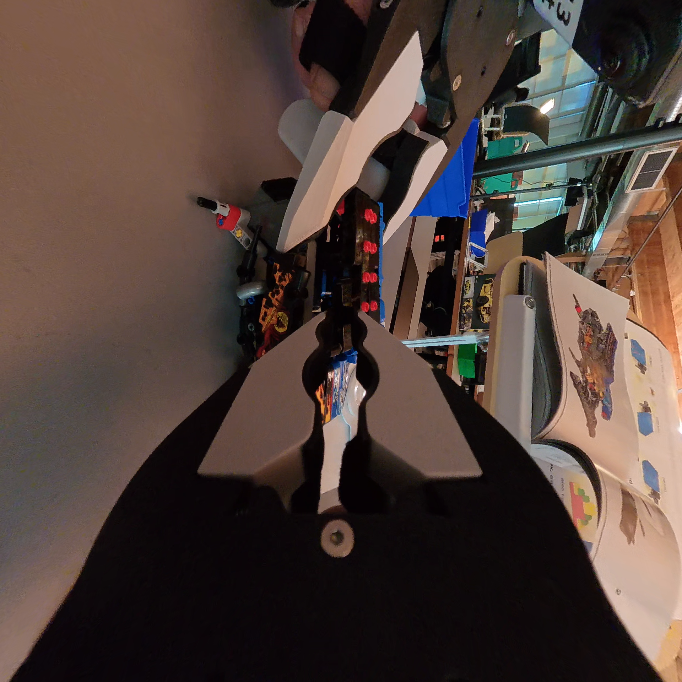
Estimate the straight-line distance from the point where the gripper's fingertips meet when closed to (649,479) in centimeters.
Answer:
36.0

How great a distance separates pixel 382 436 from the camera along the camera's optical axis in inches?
2.83

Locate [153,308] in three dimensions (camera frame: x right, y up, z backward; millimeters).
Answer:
(-94, 16, -143)

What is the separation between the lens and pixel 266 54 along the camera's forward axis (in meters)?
0.197

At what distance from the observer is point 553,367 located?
0.238 metres

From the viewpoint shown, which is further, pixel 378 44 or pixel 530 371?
pixel 530 371

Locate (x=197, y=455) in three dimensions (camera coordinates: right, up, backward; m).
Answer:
(-0.033, -0.027, -0.067)

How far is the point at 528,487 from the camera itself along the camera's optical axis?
6.1 centimetres

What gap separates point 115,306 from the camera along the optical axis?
0.128 m

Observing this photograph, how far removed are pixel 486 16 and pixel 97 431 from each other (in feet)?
0.820

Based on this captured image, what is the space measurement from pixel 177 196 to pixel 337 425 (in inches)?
10.06

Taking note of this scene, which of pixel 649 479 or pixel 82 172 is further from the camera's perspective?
pixel 649 479

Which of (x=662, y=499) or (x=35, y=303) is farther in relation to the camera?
(x=662, y=499)

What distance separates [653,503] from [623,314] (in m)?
0.181

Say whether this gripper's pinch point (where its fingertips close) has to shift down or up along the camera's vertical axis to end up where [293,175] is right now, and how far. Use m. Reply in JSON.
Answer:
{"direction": "up", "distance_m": 0.118}

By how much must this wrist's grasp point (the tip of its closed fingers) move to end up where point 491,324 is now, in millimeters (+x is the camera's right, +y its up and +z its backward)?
(145, 1, -124)

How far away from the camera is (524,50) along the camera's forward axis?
6.125ft

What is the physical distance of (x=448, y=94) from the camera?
0.474 feet

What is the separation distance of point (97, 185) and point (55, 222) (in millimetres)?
23

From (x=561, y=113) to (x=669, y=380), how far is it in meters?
7.006

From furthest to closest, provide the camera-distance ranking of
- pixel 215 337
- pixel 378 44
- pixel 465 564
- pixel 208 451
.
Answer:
1. pixel 215 337
2. pixel 378 44
3. pixel 208 451
4. pixel 465 564

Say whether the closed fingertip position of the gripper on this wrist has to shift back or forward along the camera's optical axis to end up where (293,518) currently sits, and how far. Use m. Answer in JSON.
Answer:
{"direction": "back", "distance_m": 0.100}

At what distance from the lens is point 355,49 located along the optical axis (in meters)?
0.119

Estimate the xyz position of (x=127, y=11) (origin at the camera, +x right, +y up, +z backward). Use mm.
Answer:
(-93, 144, -125)

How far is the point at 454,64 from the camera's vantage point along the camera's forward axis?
0.131 m

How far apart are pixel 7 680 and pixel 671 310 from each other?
21.750 feet

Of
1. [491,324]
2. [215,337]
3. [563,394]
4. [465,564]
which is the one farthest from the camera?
[491,324]
